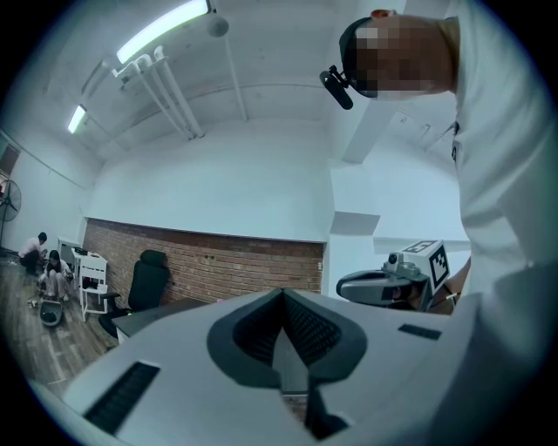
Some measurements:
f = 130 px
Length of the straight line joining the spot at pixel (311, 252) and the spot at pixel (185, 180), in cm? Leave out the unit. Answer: 158.7
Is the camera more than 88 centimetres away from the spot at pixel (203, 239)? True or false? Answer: True.
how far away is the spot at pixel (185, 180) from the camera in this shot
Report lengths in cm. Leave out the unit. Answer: 130.0
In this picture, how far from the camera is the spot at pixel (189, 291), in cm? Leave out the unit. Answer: 111.0
